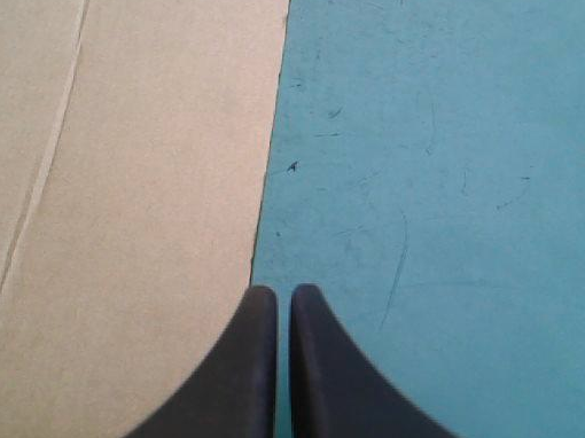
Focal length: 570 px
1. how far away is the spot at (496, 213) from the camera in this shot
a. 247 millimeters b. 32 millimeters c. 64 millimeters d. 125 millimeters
a
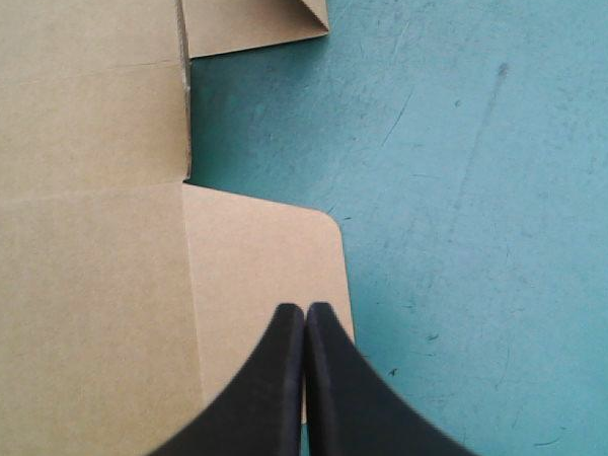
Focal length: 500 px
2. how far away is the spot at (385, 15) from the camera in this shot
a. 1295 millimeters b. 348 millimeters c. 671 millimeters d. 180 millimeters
b
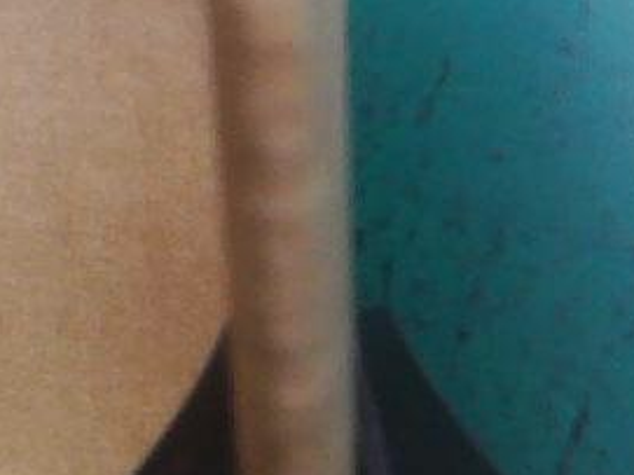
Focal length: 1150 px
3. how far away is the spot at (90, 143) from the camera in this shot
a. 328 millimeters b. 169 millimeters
b
